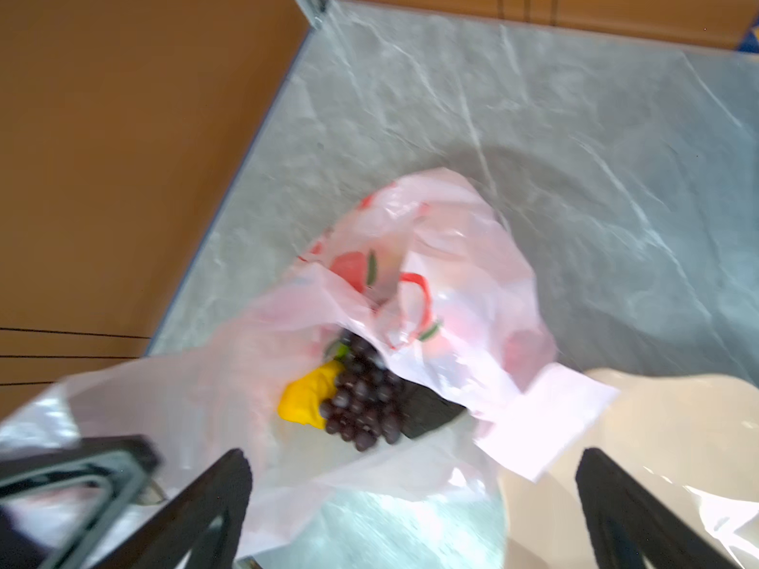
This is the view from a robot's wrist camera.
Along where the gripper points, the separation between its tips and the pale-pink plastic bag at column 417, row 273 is 14.6 centimetres.
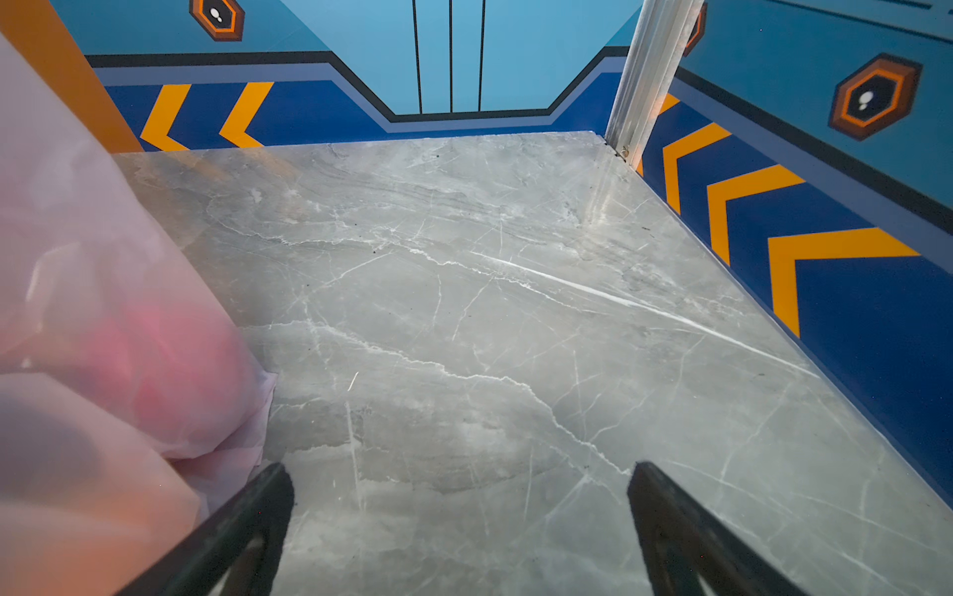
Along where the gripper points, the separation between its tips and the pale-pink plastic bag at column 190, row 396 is 4.5 centimetres.
